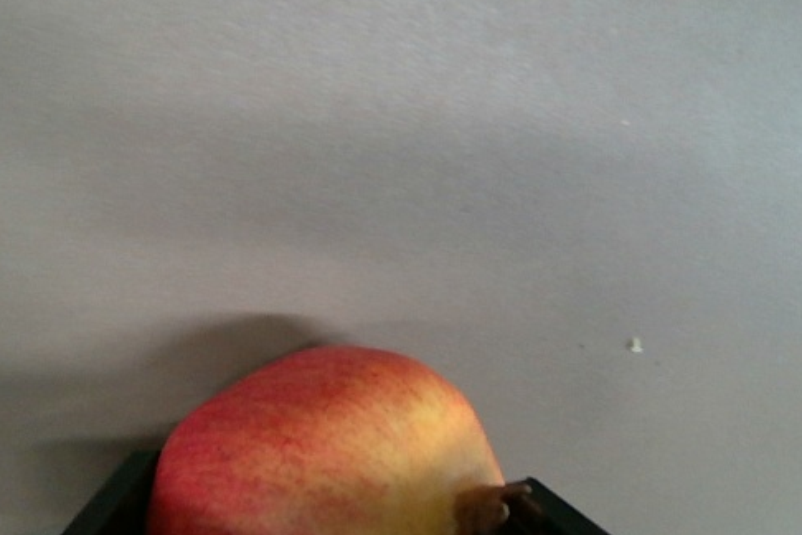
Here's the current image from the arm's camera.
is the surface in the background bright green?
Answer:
No, it's plain grey.
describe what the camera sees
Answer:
A red and yellow pomegranate sits at the bottom edge between two dark gripper fingers, over a plain grey surface with a tiny pale speck on the right.
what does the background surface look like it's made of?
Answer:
Possibly paper or matte board
